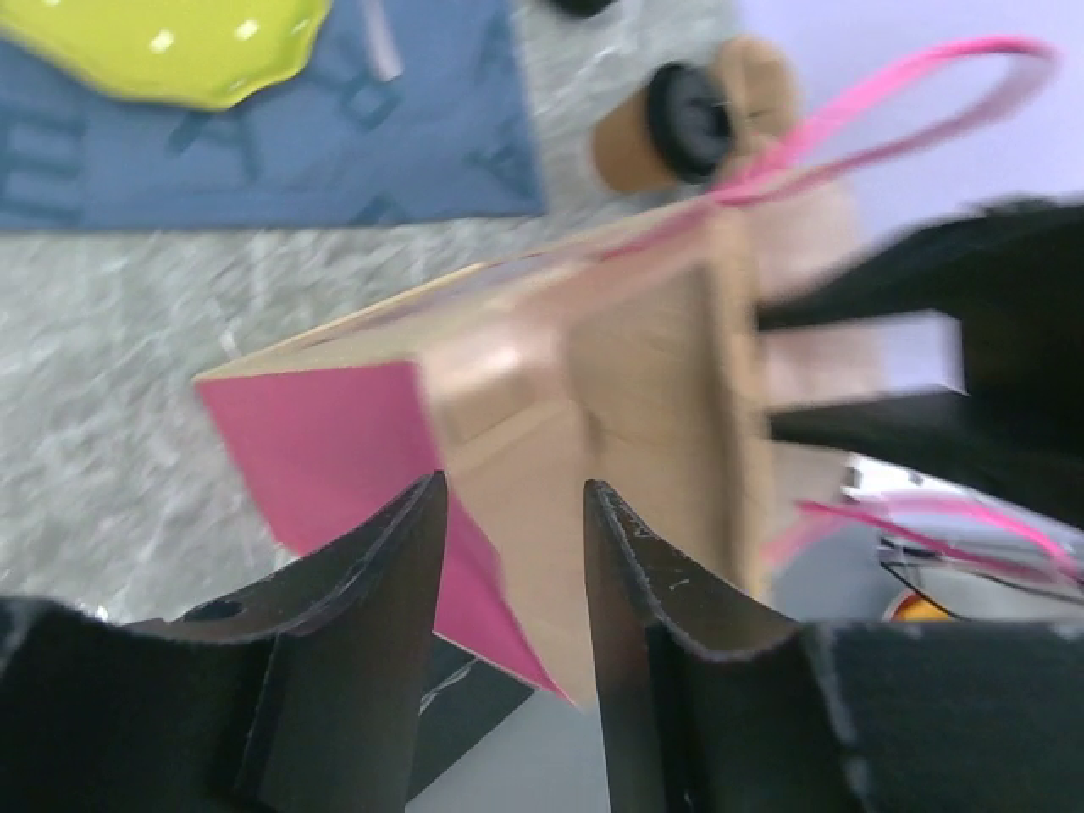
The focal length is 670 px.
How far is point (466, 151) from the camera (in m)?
0.478
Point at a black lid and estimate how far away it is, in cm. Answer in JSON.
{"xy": [690, 127], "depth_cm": 47.9}
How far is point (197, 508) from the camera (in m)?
0.368
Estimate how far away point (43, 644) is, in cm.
3.4
